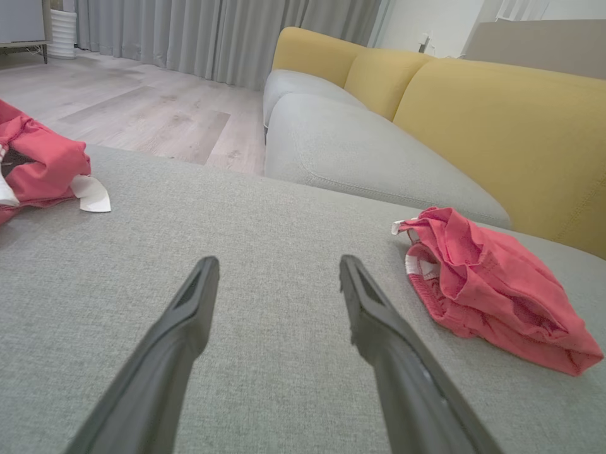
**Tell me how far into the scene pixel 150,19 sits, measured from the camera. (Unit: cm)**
Around 305.0 centimetres.

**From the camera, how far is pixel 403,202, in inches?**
Around 26.9 inches.

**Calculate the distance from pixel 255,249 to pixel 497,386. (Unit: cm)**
Around 21.4 centimetres.

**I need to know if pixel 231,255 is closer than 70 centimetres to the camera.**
Yes.

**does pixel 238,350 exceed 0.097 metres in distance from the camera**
Yes.

